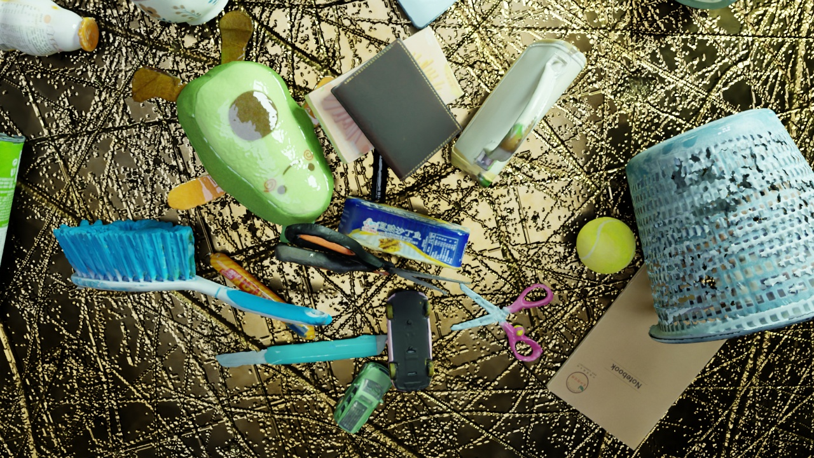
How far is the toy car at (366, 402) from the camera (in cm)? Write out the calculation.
Endpoints: (385, 366), (341, 428)
Actual size ≈ 9.3 cm
Size in pixels = √((385 − 341)² + (428 − 366)²) = 76 px
Focal length ≈ 580 px
Distance = focal length × actual size / size in pixels = 580 × 9.3 / 76 = 71.0 cm
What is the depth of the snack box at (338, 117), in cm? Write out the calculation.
Endpoints: (324, 131), (446, 58)
Actual size ≈ 15.6 cm
Size in pixels = √((446 − 324)² + (131 − 58)²) = 142 px
Distance = focal length × actual size / size in pixels = 580 × 15.6 / 142 = 63.7 cm
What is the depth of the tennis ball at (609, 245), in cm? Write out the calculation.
Endpoints: (576, 245), (636, 245)
Actual size ≈ 7.0 cm
Size in pixels = 636 − 576 = 60 px
Distance = focal length × actual size / size in pixels = 580 × 7.0 / 60 = 67.7 cm
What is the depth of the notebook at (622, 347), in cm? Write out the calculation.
Endpoints: (645, 266), (547, 387)
Actual size ≈ 19.5 cm
Size in pixels = √((645 − 547)² + (387 − 266)²) = 156 px
Distance = focal length × actual size / size in pixels = 580 × 19.5 / 156 = 72.5 cm
